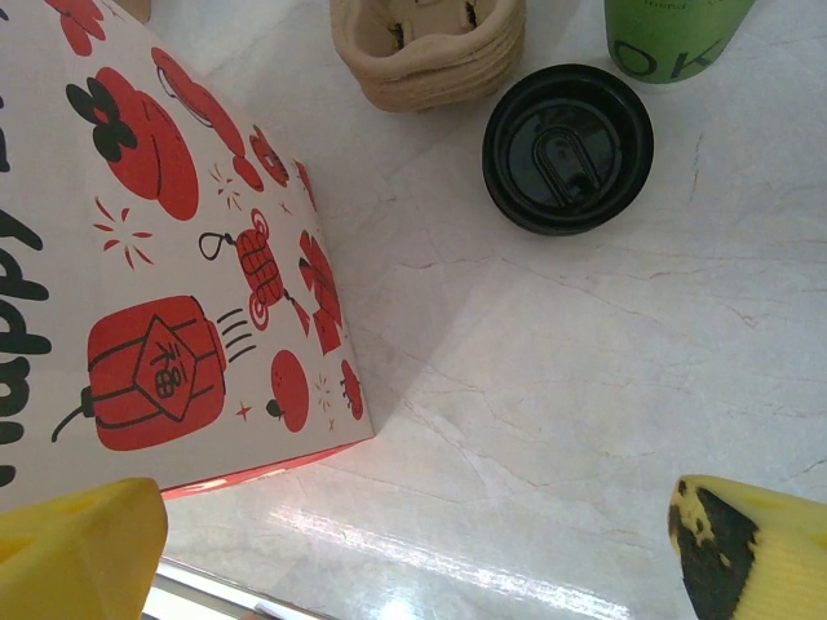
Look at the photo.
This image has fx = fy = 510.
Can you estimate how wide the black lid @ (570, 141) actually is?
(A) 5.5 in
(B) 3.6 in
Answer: (B)
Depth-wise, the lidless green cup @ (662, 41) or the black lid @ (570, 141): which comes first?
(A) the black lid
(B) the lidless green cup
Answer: (B)
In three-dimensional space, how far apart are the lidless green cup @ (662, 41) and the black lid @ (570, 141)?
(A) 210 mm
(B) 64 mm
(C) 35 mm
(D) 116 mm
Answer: (B)
